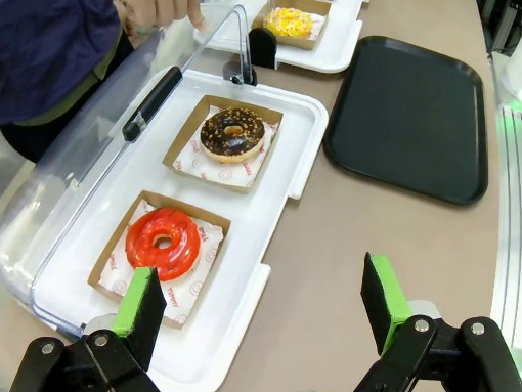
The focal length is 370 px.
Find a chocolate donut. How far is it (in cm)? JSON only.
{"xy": [231, 136], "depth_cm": 53.1}
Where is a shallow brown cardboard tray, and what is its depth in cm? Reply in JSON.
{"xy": [268, 116], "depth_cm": 55.7}
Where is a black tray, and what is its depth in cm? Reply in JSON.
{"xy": [407, 126], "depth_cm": 55.4}
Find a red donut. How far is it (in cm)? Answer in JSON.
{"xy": [166, 223], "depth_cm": 44.3}
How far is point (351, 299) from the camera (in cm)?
41.1
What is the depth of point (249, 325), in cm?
40.2
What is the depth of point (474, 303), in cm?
38.7
